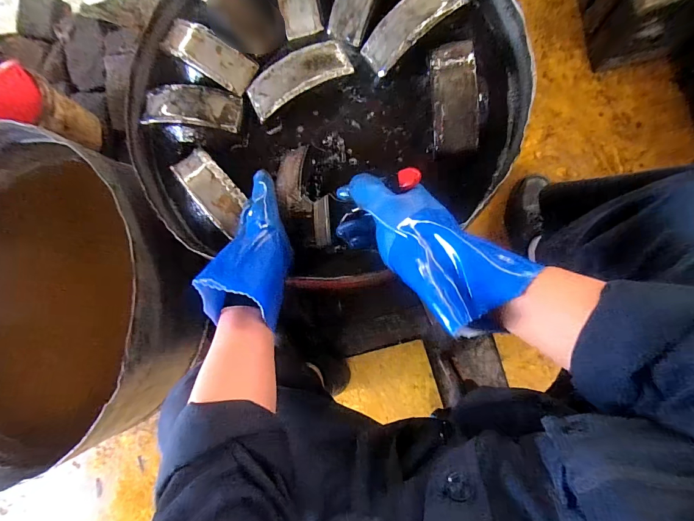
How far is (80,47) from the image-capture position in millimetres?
905

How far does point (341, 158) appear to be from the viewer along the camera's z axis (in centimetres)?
52.7

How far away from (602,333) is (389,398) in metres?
0.61

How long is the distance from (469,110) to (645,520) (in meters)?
0.43

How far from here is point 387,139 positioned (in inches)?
20.58

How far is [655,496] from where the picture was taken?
168mm

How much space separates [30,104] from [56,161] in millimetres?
114

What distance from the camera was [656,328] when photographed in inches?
8.54

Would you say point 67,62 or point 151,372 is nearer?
point 151,372

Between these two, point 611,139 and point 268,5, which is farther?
point 611,139

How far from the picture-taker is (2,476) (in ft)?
2.18

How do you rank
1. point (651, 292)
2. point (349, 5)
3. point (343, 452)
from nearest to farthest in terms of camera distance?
point (651, 292), point (343, 452), point (349, 5)

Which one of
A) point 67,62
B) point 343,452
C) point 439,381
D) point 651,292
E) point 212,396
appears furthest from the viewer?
point 67,62

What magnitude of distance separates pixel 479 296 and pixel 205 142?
1.481 ft

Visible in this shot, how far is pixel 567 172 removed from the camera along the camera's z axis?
0.77 metres

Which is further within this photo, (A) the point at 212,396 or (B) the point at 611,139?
(B) the point at 611,139

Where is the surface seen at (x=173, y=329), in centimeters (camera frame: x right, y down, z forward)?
(-28.7, 11.5, 56.9)

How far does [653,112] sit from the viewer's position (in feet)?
2.53

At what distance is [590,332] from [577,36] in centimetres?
89.5

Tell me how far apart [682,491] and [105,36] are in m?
1.26

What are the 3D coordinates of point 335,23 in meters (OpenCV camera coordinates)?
(-0.018, -0.351, 0.509)

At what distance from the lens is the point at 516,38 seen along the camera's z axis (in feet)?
1.54

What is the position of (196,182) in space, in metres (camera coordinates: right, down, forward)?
(-0.214, -0.110, 0.488)
